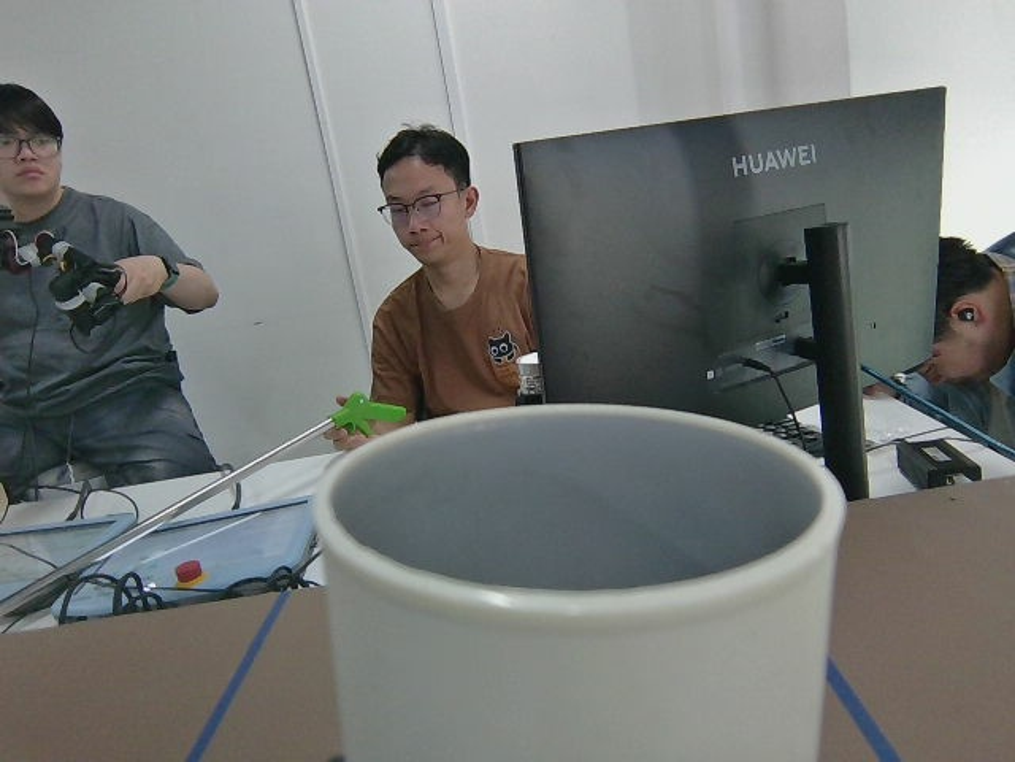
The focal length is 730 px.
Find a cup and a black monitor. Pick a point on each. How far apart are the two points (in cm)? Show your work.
Cup: pixel (608, 623), depth ≈ 8.4 cm
Black monitor: pixel (663, 229), depth ≈ 67.2 cm
Difference in the image plane ≈ 21.0 cm
Depth difference = 67.2 - 8.4 = 58.8 cm
Distance = sqrt(difference in the image plane^2 + depth difference^2) = sqrt(21.0^2 + 58.8^2) = 62.4 cm
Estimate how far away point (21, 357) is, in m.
1.63
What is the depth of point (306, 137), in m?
2.38
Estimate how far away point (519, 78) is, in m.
2.37
